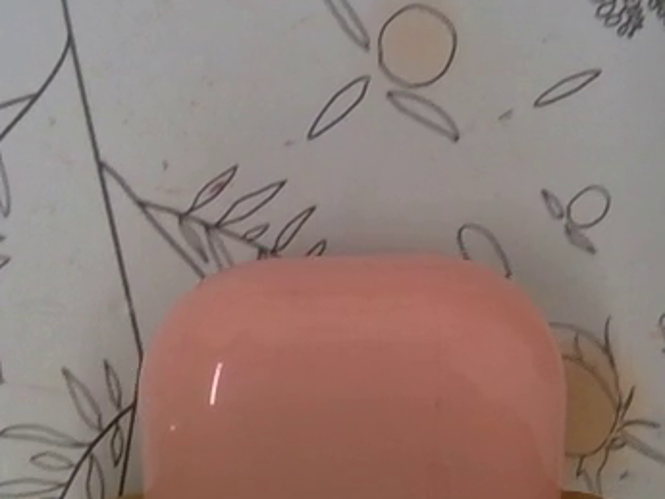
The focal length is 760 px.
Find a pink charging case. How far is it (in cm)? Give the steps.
Location: (353, 432)
Edges: (145, 489), (559, 489)
Span in the image = 559 - 145 = 414 px
Real span ≈ 4.3 cm
Depth = focal length × real span / span in the image = 760 × 4.3 / 414 = 7.9 cm
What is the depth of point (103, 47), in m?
0.086
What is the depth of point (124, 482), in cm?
9.4
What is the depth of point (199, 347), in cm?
7.4
